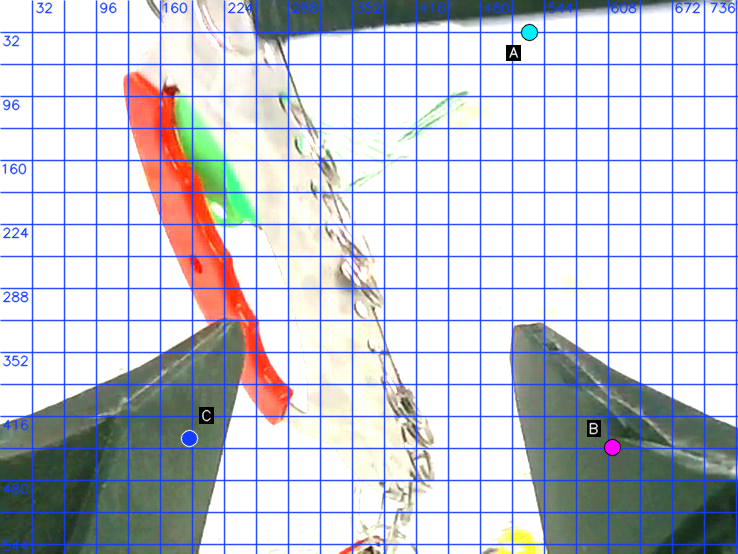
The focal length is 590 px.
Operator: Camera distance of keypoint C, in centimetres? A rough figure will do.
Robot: Keypoint C sits about 11 cm away.
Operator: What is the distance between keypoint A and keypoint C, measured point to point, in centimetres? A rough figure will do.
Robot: About 79 cm apart.
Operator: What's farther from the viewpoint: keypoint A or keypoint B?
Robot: Keypoint A.
